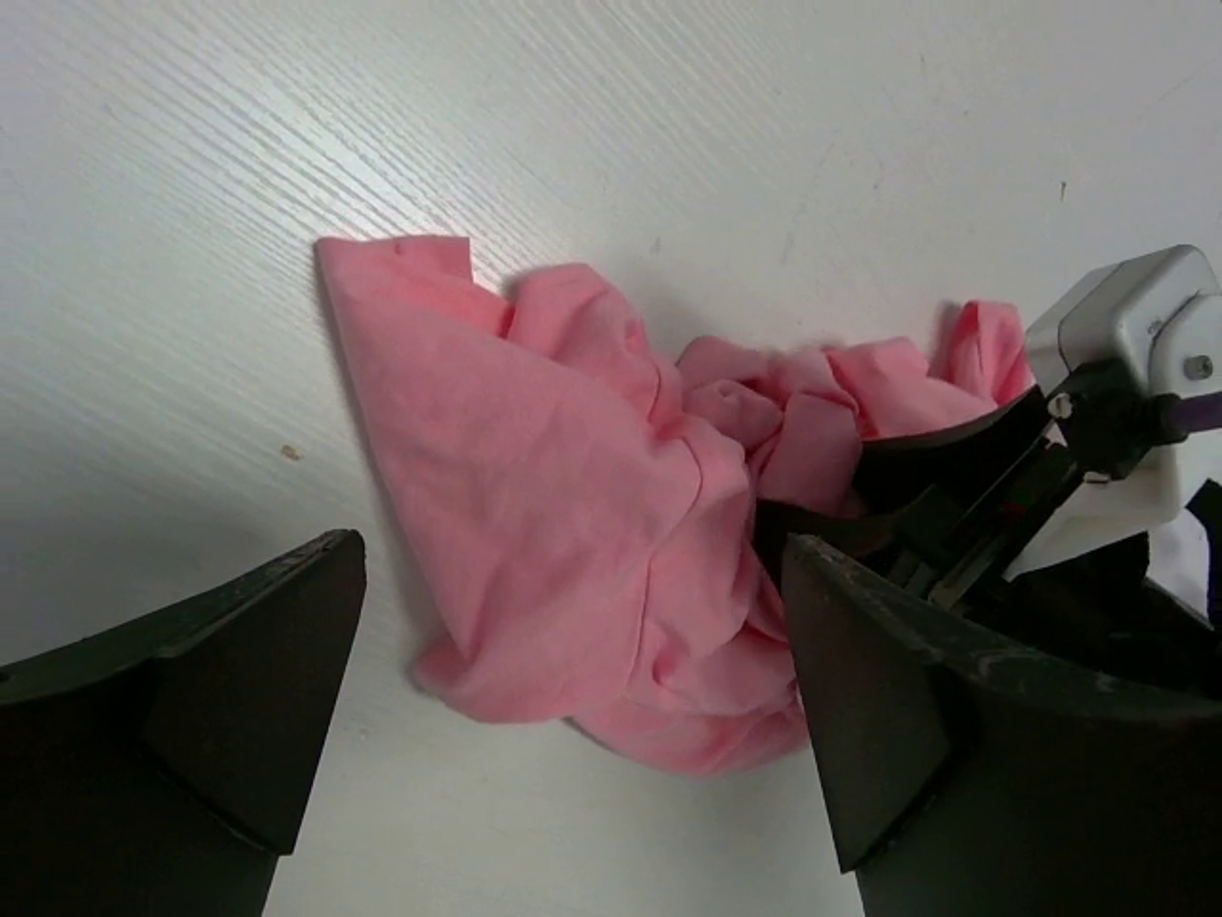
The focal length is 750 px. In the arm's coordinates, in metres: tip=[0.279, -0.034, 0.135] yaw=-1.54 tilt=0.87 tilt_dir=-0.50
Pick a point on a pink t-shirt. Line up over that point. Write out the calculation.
Pink t-shirt: at (554, 516)
Where the gripper would land: (415, 472)
Error right in the image: about 0.040 m
Error up in the image: about -0.015 m
Image right, in the arm's axes = (cos(yaw), sin(yaw)) = (cos(-1.54), sin(-1.54)) = (0.031, -1.000)
Image up, in the arm's axes = (-sin(yaw), cos(yaw)) = (1.000, 0.031)
Move = error right * image right + error up * image up = 0.040 * (0.031, -1.000) + (-0.015) * (1.000, 0.031) = (-0.014, -0.040) m
Goal = tip + move = (0.279, -0.034) + (-0.014, -0.040) = (0.265, -0.074) m
Length of the move = sqrt((-0.014)^2 + (-0.040)^2) = 0.042 m
Lined up before the move (within 0.02 m)? 0.042 >= 0.02, so no
